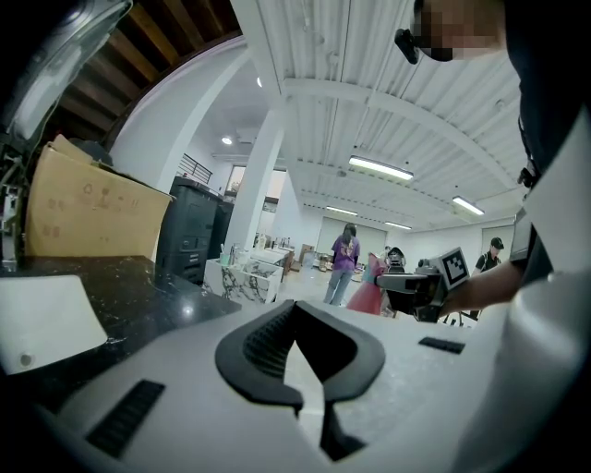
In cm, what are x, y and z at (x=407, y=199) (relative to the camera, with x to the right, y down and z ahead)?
(307.3, -96.0, 315.0)

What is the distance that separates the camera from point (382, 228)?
436.4 cm

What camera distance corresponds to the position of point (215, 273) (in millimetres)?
812

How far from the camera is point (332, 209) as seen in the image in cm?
446.3

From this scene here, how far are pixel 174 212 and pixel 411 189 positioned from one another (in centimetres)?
424.8

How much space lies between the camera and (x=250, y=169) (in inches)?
56.30

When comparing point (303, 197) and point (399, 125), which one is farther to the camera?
point (303, 197)

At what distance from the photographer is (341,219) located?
14.995ft

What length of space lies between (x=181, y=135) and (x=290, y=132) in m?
2.121

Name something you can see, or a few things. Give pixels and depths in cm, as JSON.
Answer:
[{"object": "bottle", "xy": [369, 294], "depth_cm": 23.7}]

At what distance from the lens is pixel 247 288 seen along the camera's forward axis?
2.585ft

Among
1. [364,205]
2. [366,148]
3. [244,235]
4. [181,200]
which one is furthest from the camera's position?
[364,205]

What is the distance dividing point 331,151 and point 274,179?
2.834m

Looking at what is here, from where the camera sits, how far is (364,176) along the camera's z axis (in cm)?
296.7

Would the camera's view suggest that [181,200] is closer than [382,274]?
No

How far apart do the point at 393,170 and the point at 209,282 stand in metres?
2.896

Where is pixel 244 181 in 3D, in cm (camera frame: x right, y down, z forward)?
(-55.6, -57.7, 142.5)

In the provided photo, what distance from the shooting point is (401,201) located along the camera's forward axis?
3.429 m
